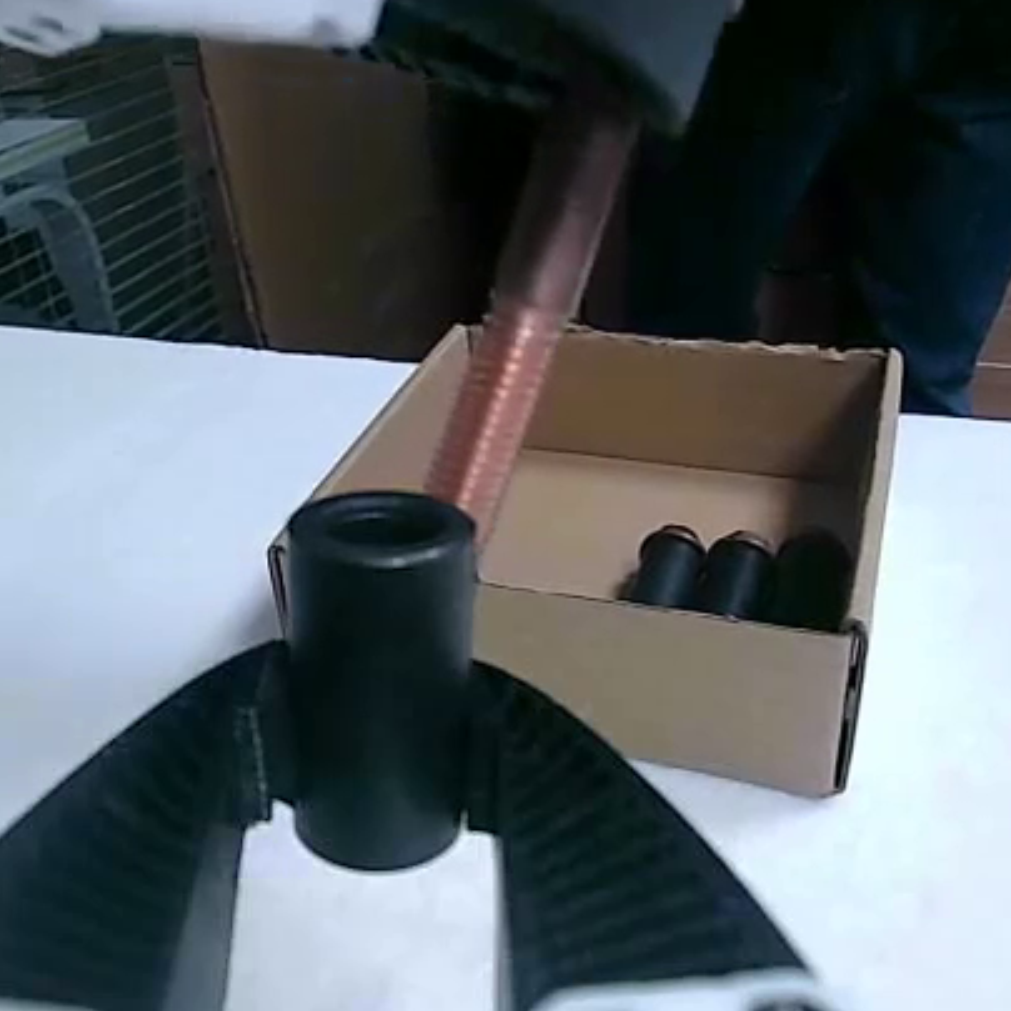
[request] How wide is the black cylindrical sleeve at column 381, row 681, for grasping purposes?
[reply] 2.0 centimetres.
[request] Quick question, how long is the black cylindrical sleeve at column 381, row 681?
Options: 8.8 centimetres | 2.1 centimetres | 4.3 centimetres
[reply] 4.3 centimetres
